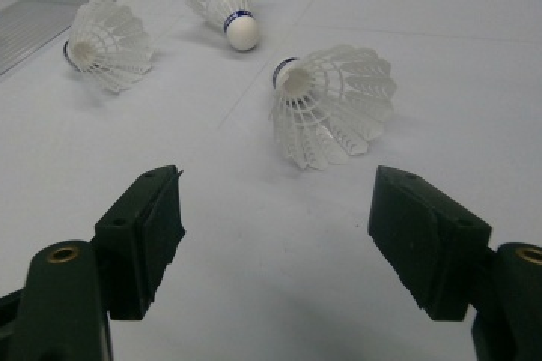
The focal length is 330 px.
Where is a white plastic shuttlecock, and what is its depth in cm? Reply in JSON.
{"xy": [334, 86], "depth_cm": 17.2}
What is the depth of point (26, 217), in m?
0.187
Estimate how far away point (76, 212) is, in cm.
18.4
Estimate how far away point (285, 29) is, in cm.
27.7
